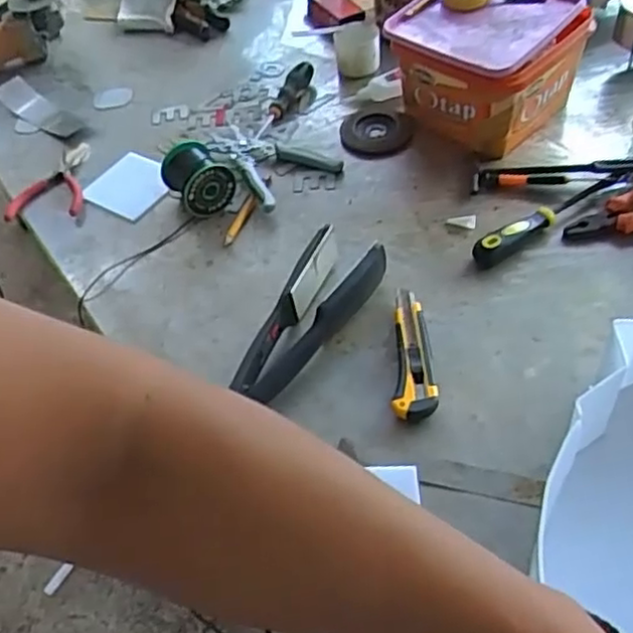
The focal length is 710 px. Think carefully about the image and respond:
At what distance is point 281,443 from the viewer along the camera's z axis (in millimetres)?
272

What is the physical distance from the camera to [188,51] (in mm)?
1207

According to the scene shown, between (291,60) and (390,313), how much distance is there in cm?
55.6

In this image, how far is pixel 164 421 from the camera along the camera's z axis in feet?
0.812

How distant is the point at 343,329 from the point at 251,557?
1.606 ft

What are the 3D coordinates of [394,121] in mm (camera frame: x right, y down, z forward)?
(108, -268, 975)

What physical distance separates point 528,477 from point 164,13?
990 mm

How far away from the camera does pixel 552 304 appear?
751 millimetres

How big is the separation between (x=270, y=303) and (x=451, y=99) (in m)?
0.360

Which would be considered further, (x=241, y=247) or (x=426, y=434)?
(x=241, y=247)

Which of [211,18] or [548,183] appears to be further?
[211,18]

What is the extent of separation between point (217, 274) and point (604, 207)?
0.456 meters

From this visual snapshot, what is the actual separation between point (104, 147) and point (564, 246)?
641 millimetres

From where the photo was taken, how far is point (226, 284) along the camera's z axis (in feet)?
2.698

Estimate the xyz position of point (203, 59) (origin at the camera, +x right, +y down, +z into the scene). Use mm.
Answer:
(-189, -431, 1193)

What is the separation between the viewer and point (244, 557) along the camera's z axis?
0.271 m

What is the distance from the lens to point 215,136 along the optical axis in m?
0.991

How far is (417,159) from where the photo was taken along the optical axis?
0.926m

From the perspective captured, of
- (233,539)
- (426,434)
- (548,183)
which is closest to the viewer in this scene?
(233,539)

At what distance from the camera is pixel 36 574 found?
1.403 meters

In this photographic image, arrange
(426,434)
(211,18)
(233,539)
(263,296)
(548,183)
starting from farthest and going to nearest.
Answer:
(211,18), (548,183), (263,296), (426,434), (233,539)

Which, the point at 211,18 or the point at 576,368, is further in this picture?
the point at 211,18

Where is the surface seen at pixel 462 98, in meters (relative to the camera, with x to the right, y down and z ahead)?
(0.182, -0.272, 0.885)
